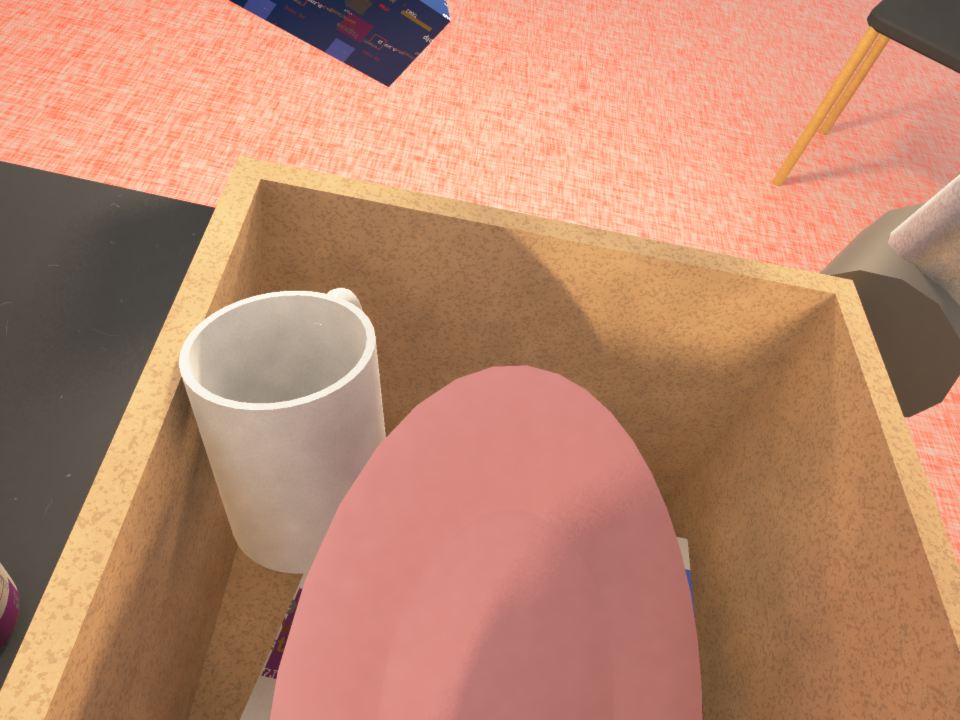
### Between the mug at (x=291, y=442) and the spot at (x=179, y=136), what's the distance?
1563 mm

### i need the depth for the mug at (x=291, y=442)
247 mm

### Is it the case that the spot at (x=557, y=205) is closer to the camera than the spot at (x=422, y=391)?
no

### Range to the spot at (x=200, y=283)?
283 mm

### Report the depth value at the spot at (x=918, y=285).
366 mm

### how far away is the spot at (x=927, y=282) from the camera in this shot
369 mm

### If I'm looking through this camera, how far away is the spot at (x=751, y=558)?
393 mm

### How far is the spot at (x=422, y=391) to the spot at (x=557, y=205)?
1356 mm

